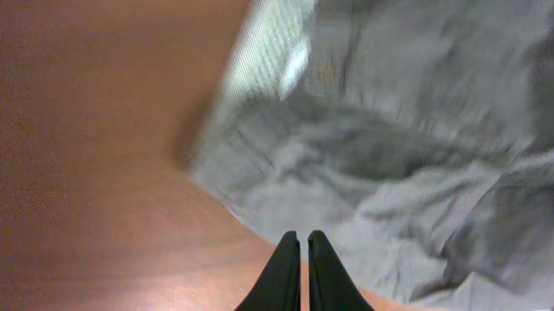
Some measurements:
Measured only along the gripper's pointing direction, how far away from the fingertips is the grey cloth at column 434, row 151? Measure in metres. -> 0.206
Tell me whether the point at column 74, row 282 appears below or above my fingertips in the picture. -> Below
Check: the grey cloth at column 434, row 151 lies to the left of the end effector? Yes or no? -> No
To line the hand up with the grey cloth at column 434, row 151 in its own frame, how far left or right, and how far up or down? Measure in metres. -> right by 0.126 / down by 0.080
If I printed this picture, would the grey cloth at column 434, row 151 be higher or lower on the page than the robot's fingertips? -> Higher
